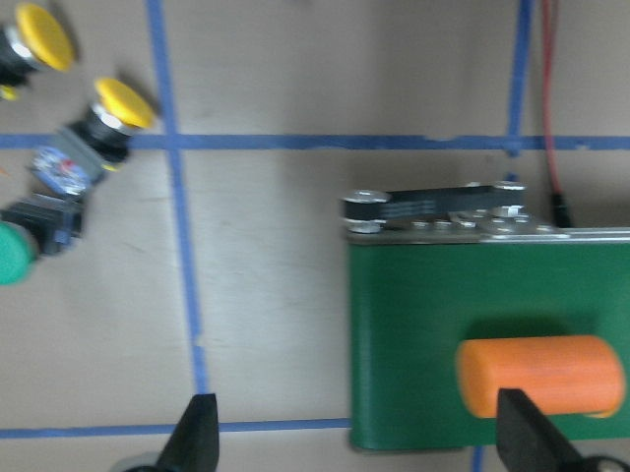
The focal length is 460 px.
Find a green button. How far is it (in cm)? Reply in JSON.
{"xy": [16, 255], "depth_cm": 27.7}
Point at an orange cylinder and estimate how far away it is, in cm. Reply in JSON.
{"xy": [569, 374], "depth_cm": 26.6}
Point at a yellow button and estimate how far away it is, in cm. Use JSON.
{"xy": [44, 36], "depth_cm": 26.8}
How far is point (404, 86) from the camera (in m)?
0.305
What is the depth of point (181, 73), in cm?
29.3
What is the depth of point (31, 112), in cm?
29.4
